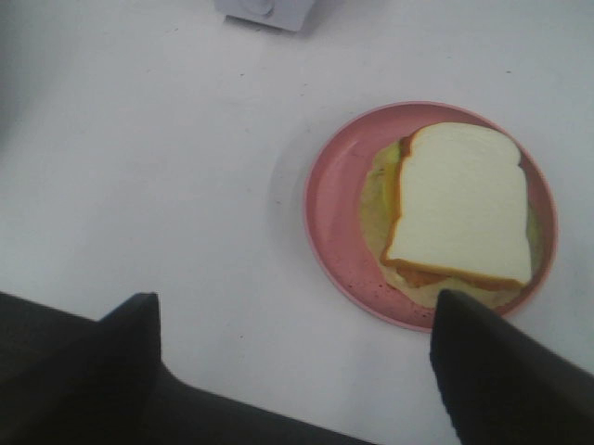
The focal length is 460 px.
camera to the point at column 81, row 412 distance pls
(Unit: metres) roughly 0.077 metres
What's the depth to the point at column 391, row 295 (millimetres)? roughly 385 millimetres
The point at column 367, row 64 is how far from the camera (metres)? roughly 0.481 metres
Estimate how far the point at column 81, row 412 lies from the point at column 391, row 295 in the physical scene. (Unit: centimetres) roughly 33.1 centimetres
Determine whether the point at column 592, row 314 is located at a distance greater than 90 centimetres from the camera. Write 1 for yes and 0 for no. 0
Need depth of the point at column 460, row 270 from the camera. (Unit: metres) roughly 0.348 metres
